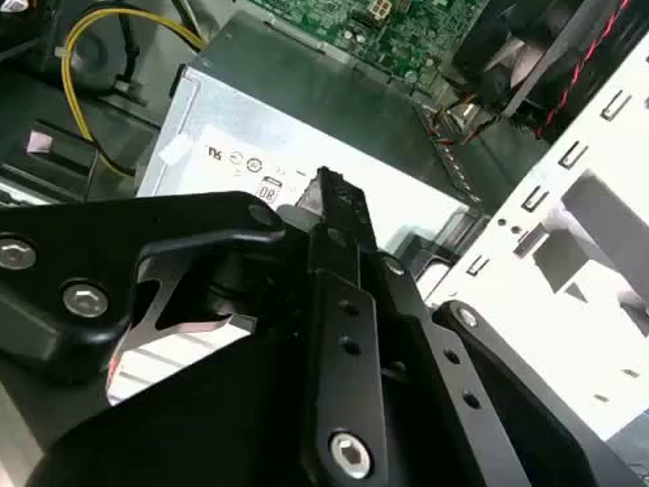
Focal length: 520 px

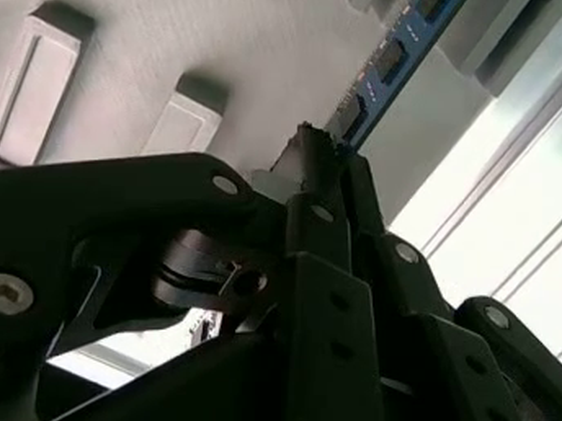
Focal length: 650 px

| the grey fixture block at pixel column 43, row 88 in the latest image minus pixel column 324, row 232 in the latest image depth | 8.5 cm. |
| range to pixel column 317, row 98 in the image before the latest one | 24.9 cm. |
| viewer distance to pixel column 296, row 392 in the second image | 7.5 cm. |
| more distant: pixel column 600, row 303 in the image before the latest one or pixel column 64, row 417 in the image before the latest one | Pixel column 600, row 303 in the image before the latest one. |
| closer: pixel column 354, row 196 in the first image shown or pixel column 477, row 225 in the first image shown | Pixel column 354, row 196 in the first image shown. |
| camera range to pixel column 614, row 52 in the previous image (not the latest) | 19.1 cm. |
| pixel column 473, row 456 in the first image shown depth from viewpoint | 7.5 cm. |
